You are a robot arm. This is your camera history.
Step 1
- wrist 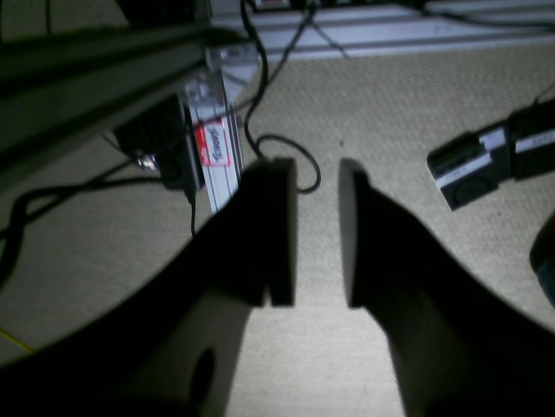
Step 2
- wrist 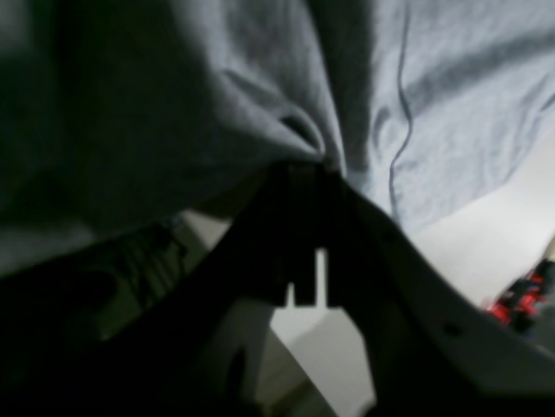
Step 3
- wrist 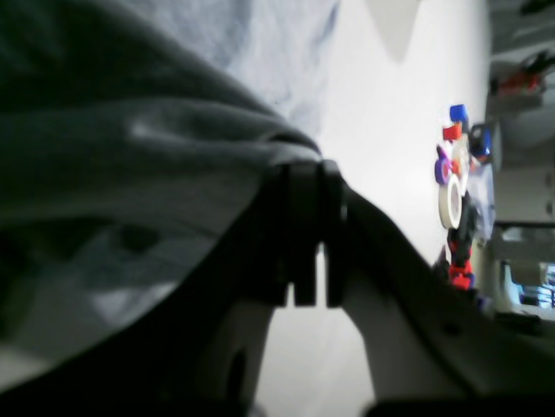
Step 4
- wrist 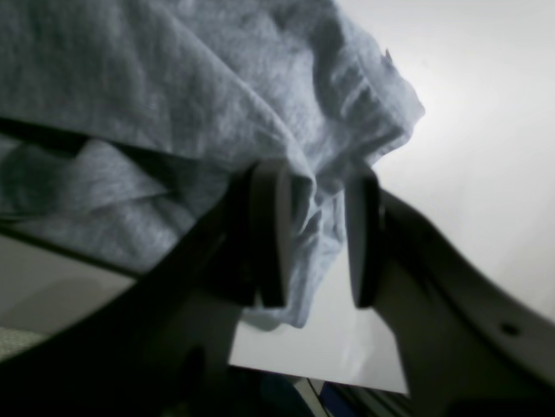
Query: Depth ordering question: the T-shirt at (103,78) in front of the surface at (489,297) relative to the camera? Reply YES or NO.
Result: NO
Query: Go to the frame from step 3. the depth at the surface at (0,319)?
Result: 14.5 cm
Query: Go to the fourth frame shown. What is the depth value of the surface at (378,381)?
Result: 32.0 cm
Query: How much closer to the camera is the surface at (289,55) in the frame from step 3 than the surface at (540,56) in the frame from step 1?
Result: 20.3 cm
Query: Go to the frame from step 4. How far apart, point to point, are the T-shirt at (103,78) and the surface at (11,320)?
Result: 12.0 cm
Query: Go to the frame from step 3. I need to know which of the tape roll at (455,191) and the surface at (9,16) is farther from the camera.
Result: the tape roll at (455,191)
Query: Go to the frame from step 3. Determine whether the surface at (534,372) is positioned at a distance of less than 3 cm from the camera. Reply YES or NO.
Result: NO
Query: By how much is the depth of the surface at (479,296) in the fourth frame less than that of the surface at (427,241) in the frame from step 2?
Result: 19.4 cm
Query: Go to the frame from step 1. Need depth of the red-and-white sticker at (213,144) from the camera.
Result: 57.4 cm
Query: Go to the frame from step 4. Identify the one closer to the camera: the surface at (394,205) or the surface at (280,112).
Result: the surface at (394,205)
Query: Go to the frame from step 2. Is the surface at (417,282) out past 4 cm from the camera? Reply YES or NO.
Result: YES
